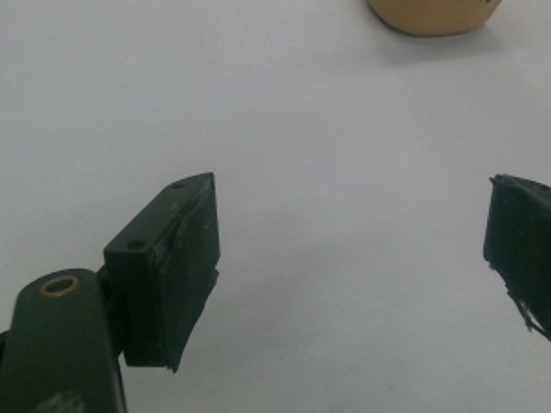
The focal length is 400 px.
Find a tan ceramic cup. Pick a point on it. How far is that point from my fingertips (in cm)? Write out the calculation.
Where the fingertips would meet: at (347, 200), depth ~ 11.2 cm
Tan ceramic cup: at (426, 4), depth ~ 20.7 cm
Ahead = object depth - fingertip depth = 20.7 - 11.2 = 9.5 cm
Right of the fingertips ~ 5.0 cm
Down from the fingertips ~ -10.1 cm
Total distance = sqrt(ahead**2 + right**2 + down**2) = sqrt(9.5**2 + 5.0**2 + (-10.1)**2) = 14.7 cm
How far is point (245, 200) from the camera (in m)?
0.158
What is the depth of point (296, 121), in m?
0.185
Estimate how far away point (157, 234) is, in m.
0.071
